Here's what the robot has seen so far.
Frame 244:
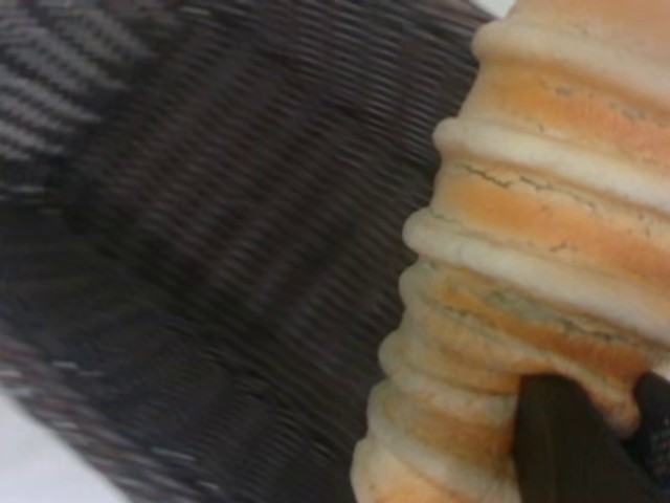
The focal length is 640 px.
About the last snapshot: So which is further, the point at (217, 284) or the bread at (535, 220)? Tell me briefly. That would be the point at (217, 284).
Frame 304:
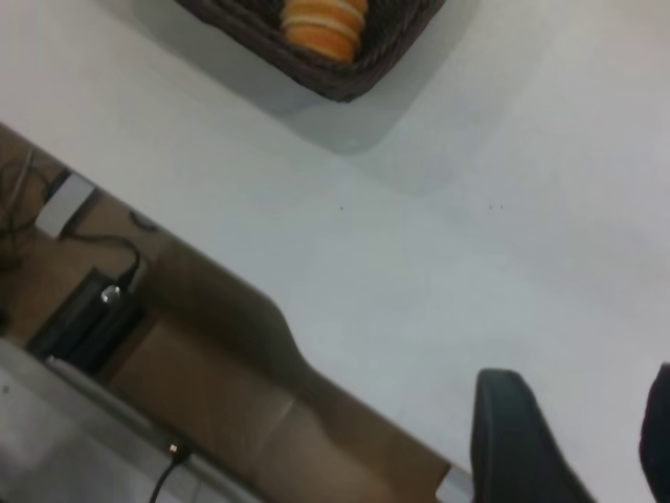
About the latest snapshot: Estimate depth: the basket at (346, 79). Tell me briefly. The basket at (346, 79) sits about 39.1cm away.
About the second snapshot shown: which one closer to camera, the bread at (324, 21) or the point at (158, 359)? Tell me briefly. The bread at (324, 21), it seems.
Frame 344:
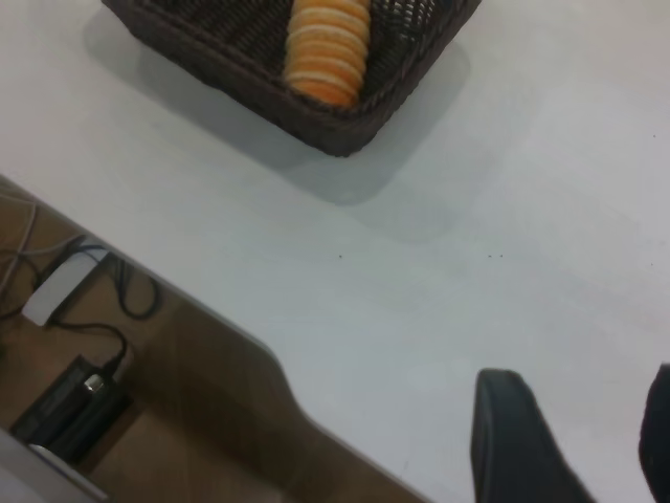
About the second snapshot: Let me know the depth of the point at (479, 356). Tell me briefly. The camera is 43.6cm from the point at (479, 356).
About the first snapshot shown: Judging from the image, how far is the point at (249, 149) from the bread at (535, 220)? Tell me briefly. It comes to 22.3cm.
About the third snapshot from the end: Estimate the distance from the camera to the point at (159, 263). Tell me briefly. Roughly 30.7cm from the viewpoint.
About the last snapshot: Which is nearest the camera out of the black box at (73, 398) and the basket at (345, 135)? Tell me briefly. The closer one is the basket.
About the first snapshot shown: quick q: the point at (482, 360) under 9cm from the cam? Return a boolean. false
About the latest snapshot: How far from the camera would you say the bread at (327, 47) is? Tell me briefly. Roughly 47.5cm.
